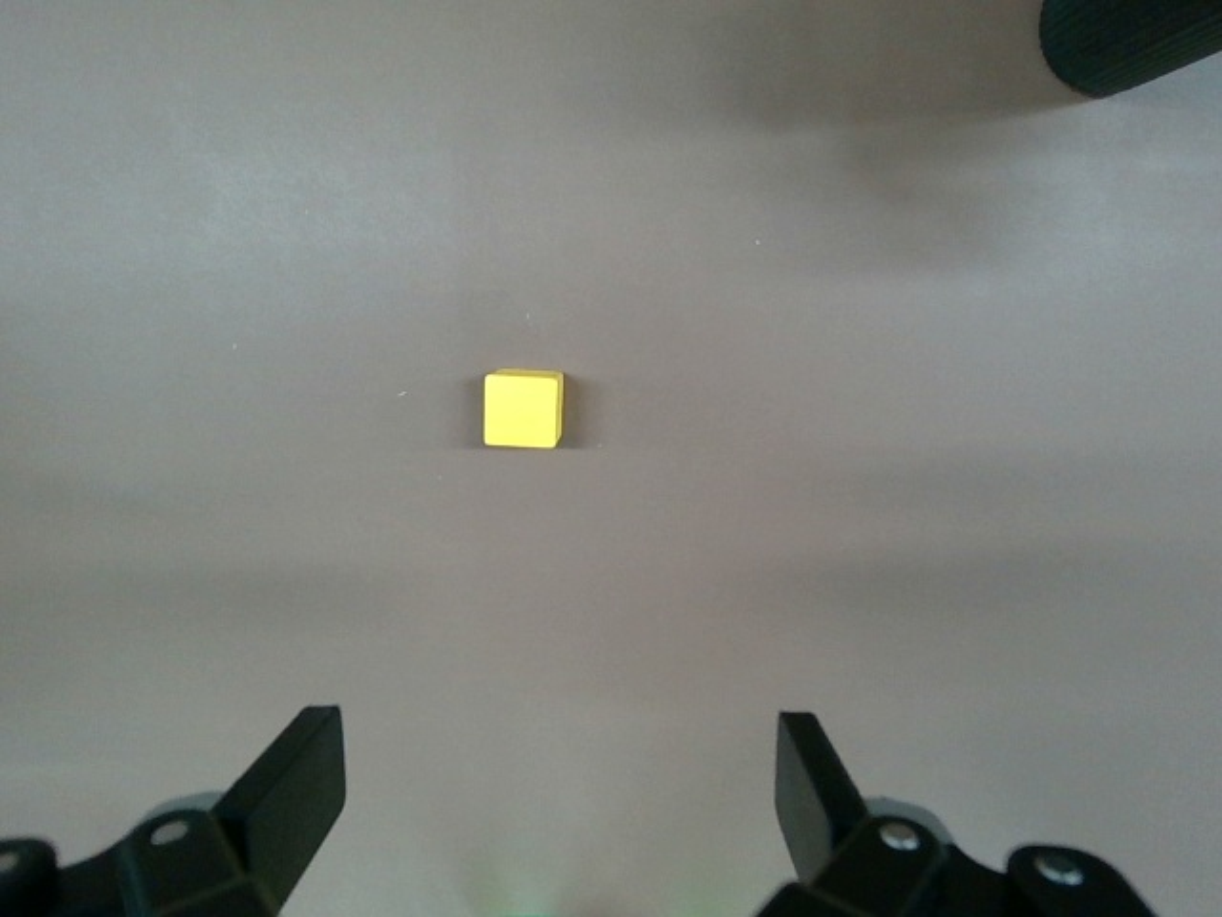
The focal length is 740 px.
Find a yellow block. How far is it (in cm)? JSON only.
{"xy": [524, 400], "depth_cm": 51.2}
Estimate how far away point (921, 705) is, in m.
0.605
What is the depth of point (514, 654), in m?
0.604
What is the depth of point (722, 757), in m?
0.619
